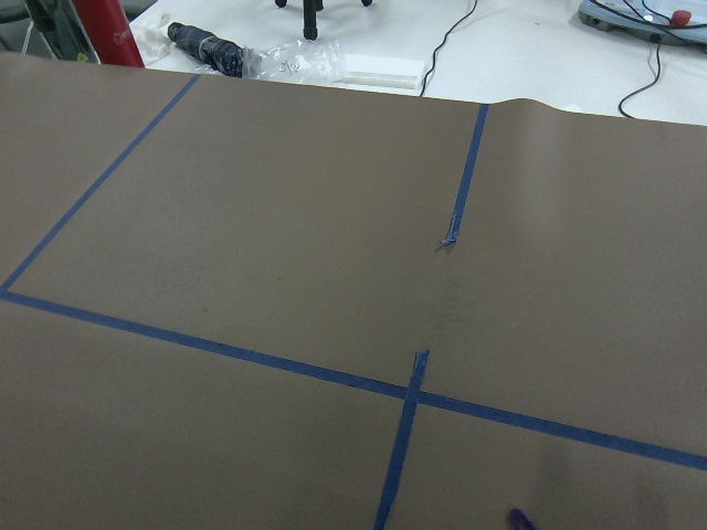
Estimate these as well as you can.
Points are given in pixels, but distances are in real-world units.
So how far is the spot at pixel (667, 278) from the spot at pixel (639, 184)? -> Approximately 122mm.
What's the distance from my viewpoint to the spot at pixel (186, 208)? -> It's 549mm away.
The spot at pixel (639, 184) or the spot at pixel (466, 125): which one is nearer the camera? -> The spot at pixel (639, 184) is the nearer one.
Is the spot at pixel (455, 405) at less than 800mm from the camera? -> yes
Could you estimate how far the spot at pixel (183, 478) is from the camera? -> Maybe 365mm.
